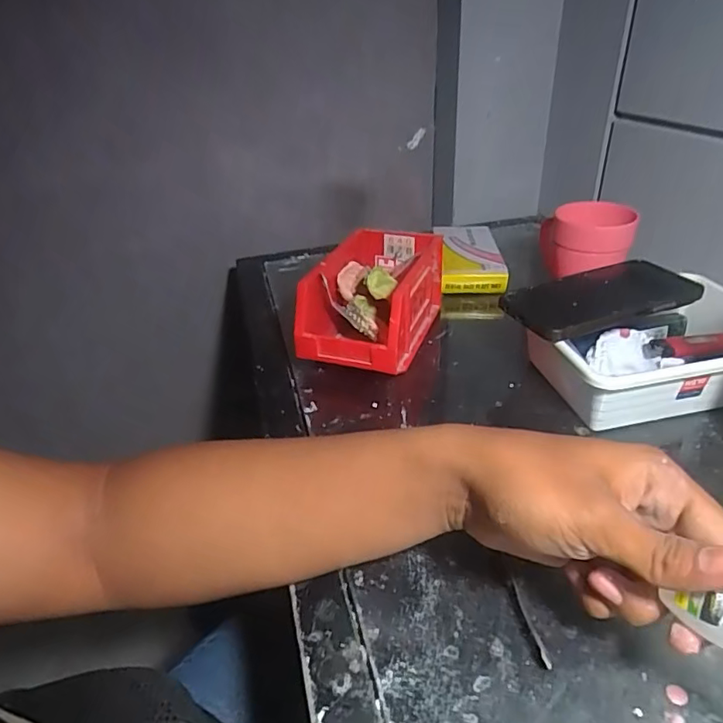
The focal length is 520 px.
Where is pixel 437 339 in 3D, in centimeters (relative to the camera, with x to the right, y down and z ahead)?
(7.9, -2.3, 54.0)

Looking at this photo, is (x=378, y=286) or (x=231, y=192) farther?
(x=231, y=192)

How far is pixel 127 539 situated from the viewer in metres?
0.314

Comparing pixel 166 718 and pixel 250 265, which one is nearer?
pixel 166 718

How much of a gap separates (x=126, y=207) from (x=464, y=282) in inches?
18.50

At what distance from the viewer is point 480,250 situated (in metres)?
0.655

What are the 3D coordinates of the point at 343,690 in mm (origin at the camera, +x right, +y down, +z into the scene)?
(-9, 171, 271)

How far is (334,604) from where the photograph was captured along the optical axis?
30.9 cm

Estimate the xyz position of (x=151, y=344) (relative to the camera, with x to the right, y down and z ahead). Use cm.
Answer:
(-32.0, -2.6, 79.4)

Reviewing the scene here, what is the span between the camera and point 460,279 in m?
0.603

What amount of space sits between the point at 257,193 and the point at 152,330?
0.265 metres

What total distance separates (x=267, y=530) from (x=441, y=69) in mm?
693

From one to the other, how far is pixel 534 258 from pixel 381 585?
1.997ft

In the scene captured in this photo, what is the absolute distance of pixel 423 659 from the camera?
0.915 ft

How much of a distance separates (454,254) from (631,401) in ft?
1.006

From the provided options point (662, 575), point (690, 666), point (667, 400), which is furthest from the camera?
point (667, 400)

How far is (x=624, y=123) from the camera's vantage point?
25.23 inches

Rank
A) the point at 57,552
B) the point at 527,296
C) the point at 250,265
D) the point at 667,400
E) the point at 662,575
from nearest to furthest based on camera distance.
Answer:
1. the point at 662,575
2. the point at 57,552
3. the point at 667,400
4. the point at 527,296
5. the point at 250,265

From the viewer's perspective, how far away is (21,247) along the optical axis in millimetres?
704

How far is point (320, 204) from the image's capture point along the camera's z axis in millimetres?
815

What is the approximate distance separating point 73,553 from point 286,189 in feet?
2.095

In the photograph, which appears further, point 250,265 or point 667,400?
point 250,265

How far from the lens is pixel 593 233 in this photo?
50.8cm
